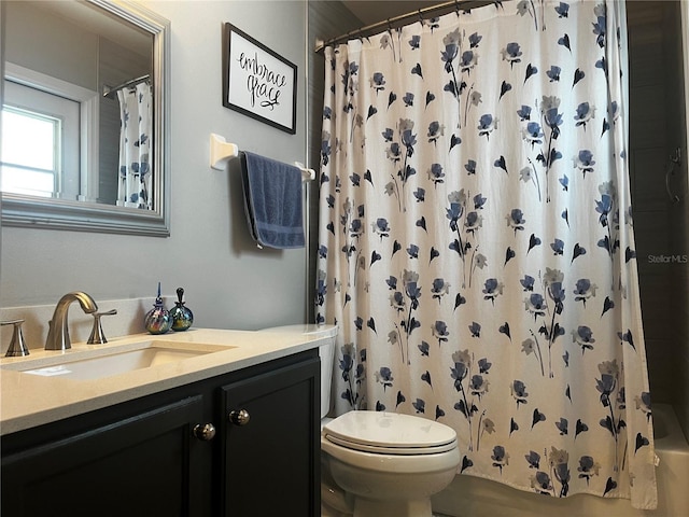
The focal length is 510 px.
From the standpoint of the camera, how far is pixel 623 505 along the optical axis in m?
1.83

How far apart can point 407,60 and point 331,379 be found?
1419 millimetres

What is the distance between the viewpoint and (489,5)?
207cm

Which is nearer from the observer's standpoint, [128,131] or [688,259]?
[128,131]

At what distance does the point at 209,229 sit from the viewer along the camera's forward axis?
180cm

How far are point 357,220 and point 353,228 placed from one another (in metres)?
0.04

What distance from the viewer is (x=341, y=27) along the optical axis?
275 centimetres

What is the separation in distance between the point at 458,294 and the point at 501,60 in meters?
0.96

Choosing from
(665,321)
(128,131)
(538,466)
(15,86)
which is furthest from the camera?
(665,321)

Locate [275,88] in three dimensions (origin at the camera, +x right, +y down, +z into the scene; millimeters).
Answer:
(-296, -722, 2172)

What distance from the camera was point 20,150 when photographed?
1228mm

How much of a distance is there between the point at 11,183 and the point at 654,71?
9.13 feet

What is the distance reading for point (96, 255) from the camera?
54.6 inches

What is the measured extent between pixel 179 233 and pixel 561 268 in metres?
1.38

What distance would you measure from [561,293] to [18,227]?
1.74 m

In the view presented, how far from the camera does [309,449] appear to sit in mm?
1343

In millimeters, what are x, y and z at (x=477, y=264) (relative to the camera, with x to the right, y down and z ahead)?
(537, 24, 2059)

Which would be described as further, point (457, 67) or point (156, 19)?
point (457, 67)

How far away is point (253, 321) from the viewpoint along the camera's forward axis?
2.02 m

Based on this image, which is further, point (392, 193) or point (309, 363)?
point (392, 193)

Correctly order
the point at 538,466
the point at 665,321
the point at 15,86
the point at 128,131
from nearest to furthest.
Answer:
the point at 15,86, the point at 128,131, the point at 538,466, the point at 665,321

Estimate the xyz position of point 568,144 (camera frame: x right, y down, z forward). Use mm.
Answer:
(846, -428, 1922)

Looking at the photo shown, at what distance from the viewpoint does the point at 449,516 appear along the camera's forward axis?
6.91 feet
